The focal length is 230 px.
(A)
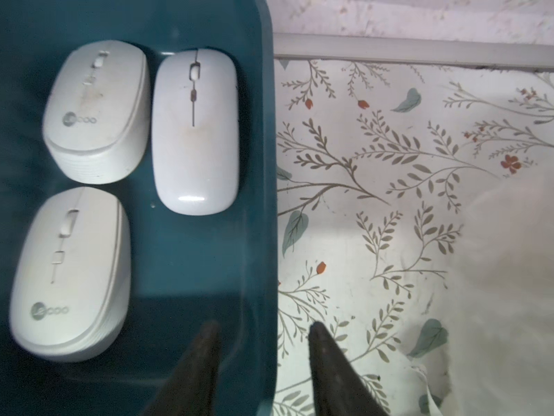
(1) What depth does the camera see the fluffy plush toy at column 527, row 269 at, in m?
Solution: About 0.072 metres
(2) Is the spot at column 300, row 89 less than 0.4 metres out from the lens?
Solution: Yes
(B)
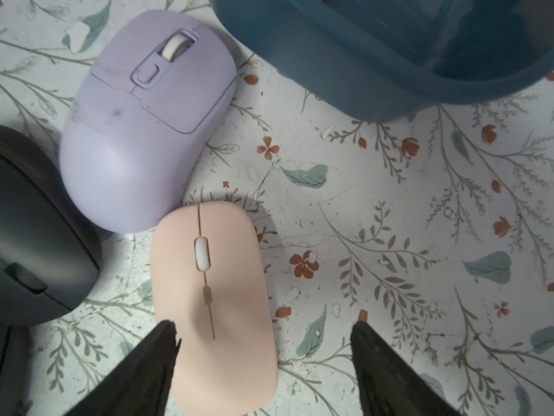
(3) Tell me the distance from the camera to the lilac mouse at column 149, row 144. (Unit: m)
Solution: About 0.097 metres
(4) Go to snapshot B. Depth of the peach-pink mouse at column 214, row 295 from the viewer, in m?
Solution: About 0.118 metres
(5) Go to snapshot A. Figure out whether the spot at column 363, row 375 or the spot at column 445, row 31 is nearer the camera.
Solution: The spot at column 363, row 375
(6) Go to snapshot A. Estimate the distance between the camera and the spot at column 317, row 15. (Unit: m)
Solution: About 0.207 metres
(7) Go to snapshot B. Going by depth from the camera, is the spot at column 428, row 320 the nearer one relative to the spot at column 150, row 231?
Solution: No
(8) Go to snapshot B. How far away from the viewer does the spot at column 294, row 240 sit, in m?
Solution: About 0.144 metres
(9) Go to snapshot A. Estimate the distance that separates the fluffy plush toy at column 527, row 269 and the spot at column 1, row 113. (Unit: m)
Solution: About 0.250 metres
